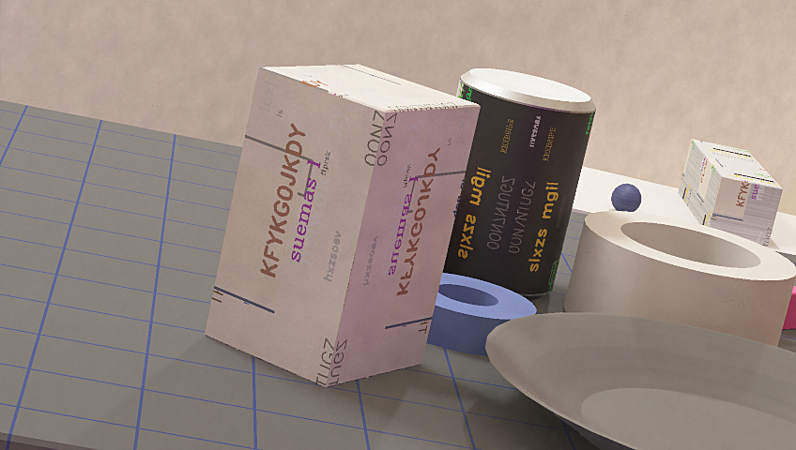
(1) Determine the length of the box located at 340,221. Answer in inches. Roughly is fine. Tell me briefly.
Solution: Around 6 inches long.
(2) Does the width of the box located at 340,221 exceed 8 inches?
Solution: no
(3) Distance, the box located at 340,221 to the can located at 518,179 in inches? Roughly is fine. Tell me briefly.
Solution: Roughly 9 inches.
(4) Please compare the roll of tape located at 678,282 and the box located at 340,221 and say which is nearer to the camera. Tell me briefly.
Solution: Should be the box.
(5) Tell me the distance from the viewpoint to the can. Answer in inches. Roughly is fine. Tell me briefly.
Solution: The camera is 45 inches from the can.
